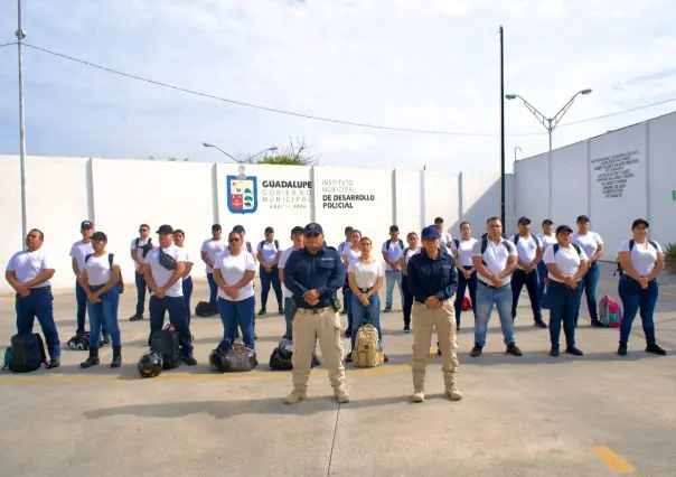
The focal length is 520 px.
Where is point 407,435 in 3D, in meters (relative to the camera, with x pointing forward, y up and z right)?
(4.47, -1.69, 0.60)

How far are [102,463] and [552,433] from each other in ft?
12.1

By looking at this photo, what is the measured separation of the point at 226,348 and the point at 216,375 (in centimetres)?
36

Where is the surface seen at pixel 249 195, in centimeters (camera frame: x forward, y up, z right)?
(1914, 158, -327)

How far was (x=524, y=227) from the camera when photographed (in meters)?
8.98

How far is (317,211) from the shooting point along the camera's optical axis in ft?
67.1

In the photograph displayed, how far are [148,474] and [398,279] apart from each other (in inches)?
271

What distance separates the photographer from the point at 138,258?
9.59 m

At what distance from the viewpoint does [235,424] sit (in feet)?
15.7

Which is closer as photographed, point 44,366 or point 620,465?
point 620,465

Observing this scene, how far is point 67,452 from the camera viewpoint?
4270 mm

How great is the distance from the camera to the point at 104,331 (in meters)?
8.57

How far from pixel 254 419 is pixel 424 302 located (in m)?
2.03

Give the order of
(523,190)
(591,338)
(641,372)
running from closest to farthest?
(641,372) < (591,338) < (523,190)

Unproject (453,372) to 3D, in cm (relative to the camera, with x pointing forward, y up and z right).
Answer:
(535, -137, 119)

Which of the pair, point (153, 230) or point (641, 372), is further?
point (153, 230)

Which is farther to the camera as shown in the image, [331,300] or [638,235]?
[638,235]

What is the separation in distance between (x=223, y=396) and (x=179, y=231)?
5.25m

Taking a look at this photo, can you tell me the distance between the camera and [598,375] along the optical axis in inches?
239

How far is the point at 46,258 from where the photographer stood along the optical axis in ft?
22.2

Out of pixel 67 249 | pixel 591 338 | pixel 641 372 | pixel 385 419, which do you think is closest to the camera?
pixel 385 419

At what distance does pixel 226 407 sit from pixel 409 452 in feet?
6.71

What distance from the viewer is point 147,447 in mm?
4344
